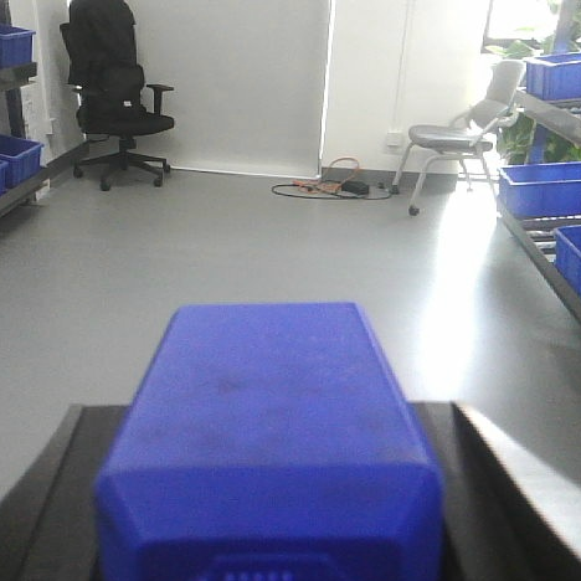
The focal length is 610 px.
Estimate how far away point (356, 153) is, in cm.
377.6
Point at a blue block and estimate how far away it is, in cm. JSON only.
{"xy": [268, 360], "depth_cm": 10.0}
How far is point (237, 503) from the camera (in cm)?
7.0
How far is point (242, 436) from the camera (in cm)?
8.0
